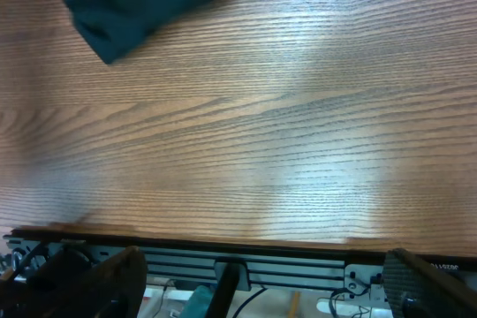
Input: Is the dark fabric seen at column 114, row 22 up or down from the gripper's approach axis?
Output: up
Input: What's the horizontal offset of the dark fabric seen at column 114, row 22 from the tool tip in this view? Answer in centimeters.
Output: 15.9 to the left
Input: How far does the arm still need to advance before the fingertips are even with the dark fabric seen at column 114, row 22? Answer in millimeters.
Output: 257
